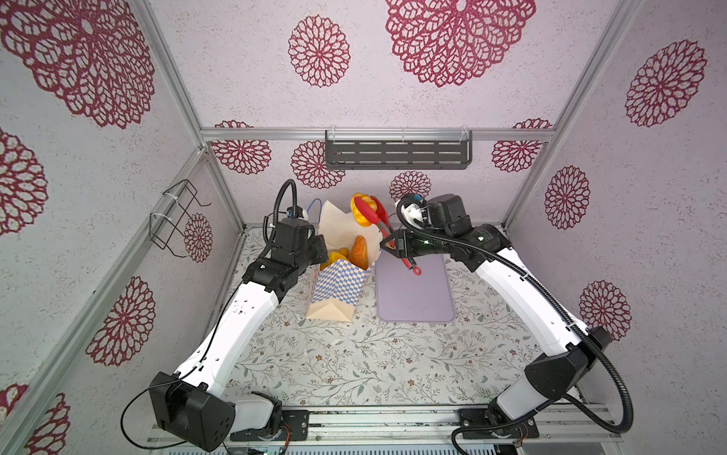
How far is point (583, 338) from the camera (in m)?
0.417
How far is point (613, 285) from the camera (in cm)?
76.8
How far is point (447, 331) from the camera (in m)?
0.932
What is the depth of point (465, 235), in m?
0.524
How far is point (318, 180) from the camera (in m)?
1.115
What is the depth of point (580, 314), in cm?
88.0
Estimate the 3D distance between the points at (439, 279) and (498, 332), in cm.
26.5
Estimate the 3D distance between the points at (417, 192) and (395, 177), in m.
0.125
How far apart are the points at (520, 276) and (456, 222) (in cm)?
14.8
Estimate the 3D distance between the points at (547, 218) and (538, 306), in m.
0.730
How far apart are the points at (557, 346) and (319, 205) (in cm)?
61.7
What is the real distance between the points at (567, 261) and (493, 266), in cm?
65.7
